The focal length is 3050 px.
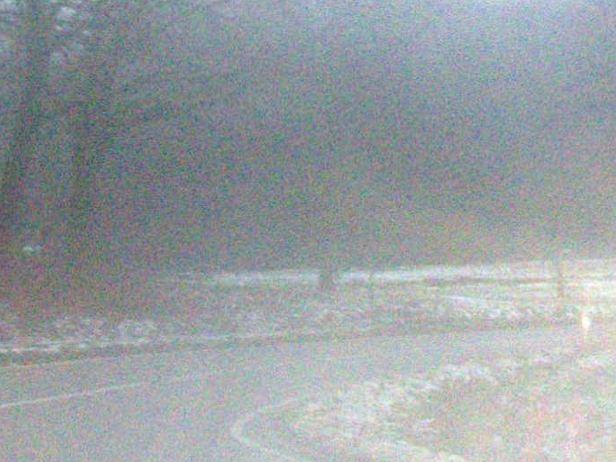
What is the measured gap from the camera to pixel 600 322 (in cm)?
6921

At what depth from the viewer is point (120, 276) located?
7956 centimetres

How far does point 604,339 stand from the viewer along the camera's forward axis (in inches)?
2722

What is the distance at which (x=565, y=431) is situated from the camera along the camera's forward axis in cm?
3323

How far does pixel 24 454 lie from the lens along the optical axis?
28.3 metres

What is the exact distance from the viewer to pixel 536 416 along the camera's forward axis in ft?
115
